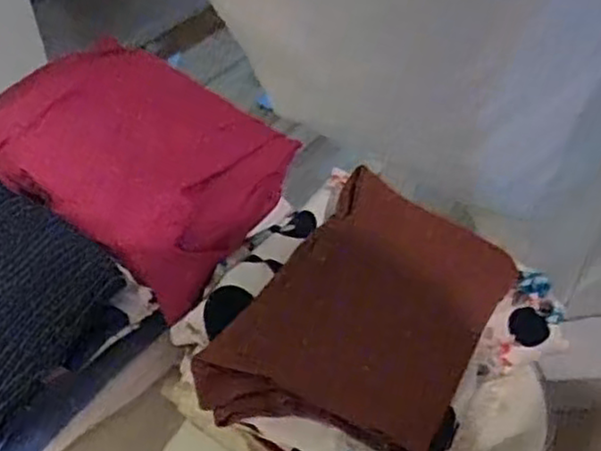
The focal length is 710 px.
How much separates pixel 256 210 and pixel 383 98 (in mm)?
405

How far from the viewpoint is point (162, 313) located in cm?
59.5

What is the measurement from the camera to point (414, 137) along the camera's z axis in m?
1.000

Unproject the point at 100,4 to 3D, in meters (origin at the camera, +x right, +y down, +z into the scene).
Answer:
(-0.499, -0.548, 1.760)

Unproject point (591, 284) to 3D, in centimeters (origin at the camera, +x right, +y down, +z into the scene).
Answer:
(41.9, 8.5, 104.2)

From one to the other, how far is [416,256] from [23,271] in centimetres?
31.5

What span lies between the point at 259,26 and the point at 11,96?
0.358 metres

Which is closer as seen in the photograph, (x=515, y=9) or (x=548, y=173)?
(x=515, y=9)

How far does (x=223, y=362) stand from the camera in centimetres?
51.3

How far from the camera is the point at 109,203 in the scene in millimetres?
575

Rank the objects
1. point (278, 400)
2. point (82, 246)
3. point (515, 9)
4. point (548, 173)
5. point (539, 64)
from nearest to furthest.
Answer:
1. point (278, 400)
2. point (82, 246)
3. point (515, 9)
4. point (539, 64)
5. point (548, 173)

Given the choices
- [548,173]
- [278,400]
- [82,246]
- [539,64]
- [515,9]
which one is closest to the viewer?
[278,400]

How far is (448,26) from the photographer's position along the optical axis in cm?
83.5

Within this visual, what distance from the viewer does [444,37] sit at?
855 millimetres

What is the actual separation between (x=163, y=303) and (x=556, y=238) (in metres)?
0.674

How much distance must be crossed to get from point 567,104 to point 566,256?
235mm

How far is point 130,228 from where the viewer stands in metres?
0.572

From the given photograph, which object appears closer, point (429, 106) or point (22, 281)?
point (22, 281)

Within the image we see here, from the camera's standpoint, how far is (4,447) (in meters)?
0.521

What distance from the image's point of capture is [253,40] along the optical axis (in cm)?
90.8

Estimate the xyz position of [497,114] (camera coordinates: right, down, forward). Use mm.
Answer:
(263, -148, 963)

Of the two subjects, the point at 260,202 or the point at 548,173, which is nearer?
the point at 260,202

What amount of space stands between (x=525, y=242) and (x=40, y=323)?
75.6 cm
